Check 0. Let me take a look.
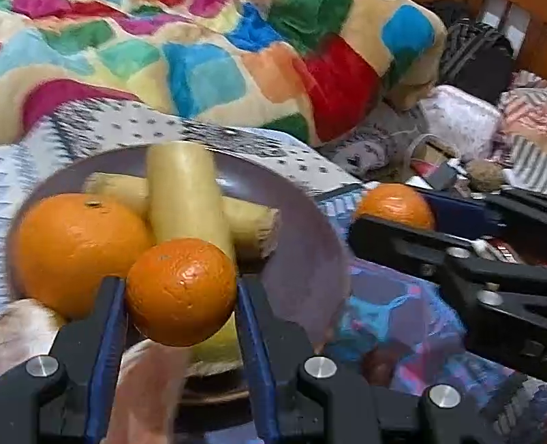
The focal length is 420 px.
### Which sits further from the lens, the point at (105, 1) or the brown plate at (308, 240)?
the point at (105, 1)

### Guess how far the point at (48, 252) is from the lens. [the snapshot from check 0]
approx. 6.1 inches

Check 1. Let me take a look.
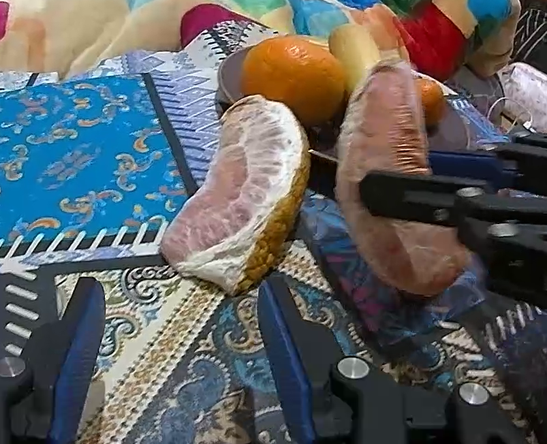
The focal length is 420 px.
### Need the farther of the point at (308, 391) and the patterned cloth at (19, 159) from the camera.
the patterned cloth at (19, 159)

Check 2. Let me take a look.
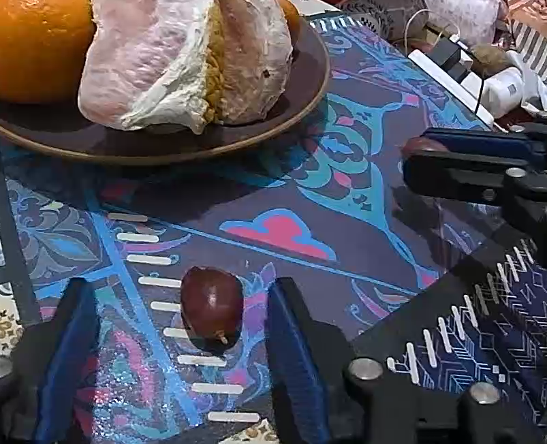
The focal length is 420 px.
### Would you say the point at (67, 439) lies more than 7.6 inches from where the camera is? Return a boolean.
false

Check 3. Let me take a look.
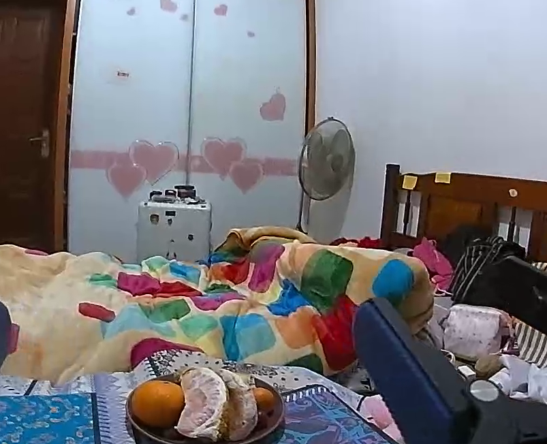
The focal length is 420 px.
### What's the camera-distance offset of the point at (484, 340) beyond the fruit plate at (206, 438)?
approx. 24.9 inches

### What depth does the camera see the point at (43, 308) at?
approx. 30.4 inches

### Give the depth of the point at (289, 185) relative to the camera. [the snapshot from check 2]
approx. 6.9 inches

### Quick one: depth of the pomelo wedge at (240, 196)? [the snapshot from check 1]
approx. 7.3 inches

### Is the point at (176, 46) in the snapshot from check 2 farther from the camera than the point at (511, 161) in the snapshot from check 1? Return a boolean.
false

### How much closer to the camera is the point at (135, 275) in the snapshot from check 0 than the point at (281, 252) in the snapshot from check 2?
1.5 inches

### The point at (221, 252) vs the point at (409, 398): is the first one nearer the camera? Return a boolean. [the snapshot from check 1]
false

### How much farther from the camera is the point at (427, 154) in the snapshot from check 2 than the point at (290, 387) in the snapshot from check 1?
3.0 inches

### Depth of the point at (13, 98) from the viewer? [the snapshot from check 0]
approx. 13.4 inches

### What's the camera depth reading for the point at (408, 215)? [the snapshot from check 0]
approx. 6.8 inches

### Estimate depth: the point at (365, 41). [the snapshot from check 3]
approx. 83.2 inches

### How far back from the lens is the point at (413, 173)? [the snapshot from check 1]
approx. 6.6 inches

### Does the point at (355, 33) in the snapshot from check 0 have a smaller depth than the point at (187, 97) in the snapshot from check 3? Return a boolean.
true

